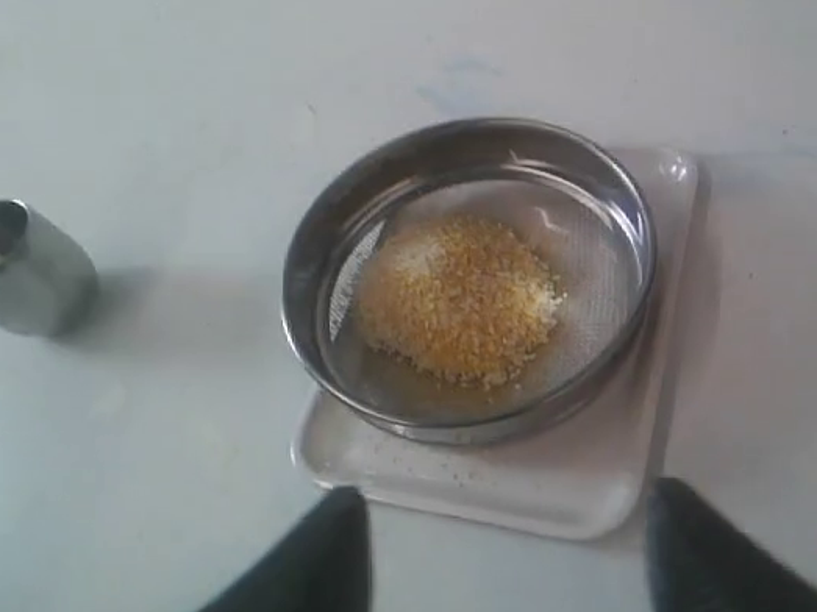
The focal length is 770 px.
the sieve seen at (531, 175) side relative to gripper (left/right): right
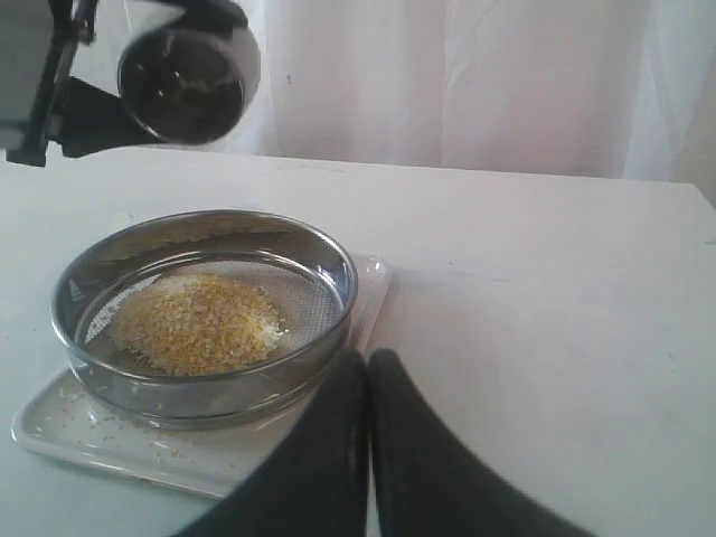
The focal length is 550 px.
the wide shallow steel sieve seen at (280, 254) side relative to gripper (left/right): left
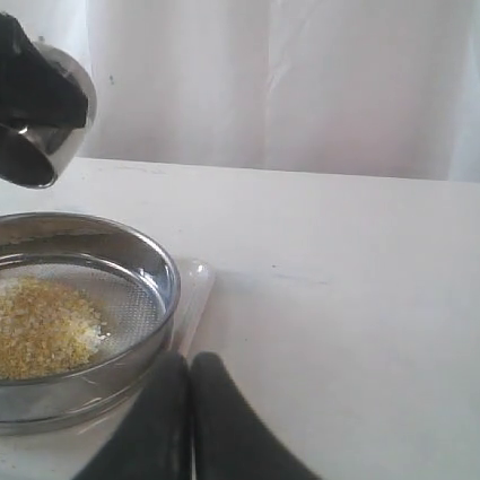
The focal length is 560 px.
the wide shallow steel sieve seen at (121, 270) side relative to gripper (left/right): left
